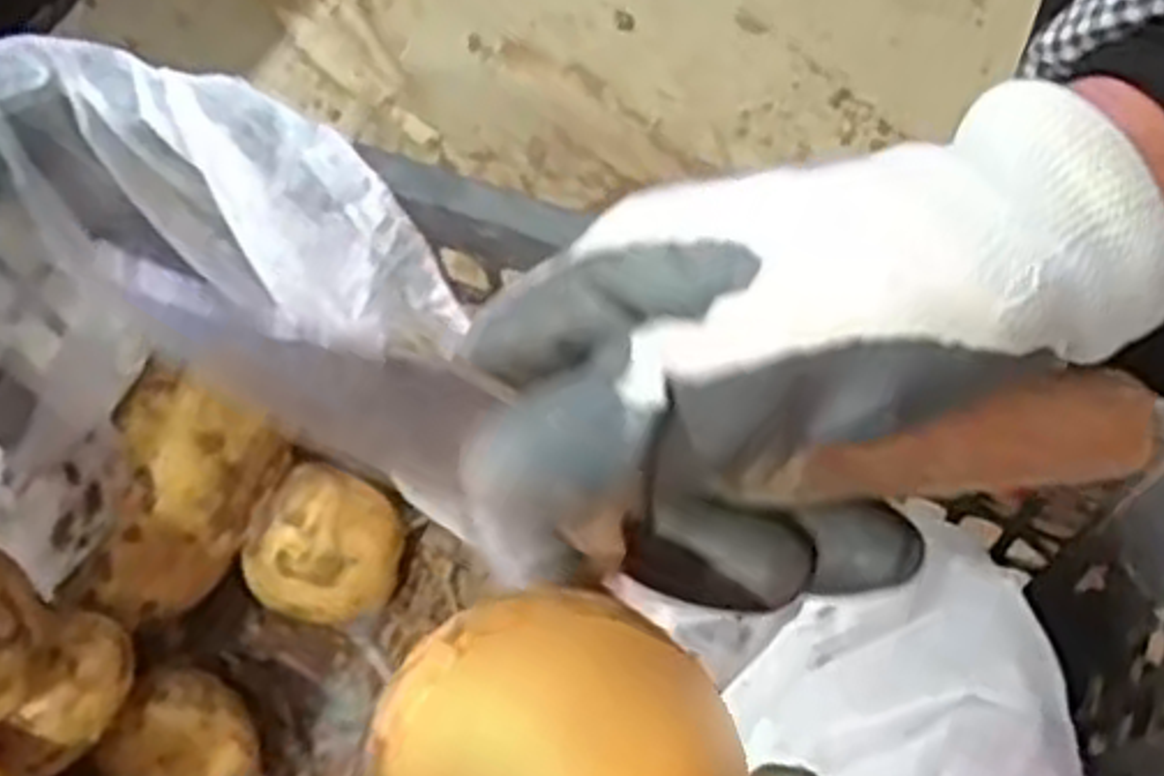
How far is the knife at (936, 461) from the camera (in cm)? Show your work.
Edge pixels: (153, 343), (1149, 462)
Real size across the line of sight ~ 18.8 cm
Size in pixels = sqrt((1149 - 153)**2 + (462 - 343)**2) = 1003 px
Focal length ~ 1420 px
Depth = focal length * real size / size in pixels = 1420 * 18.8 / 1003 = 26.6 cm
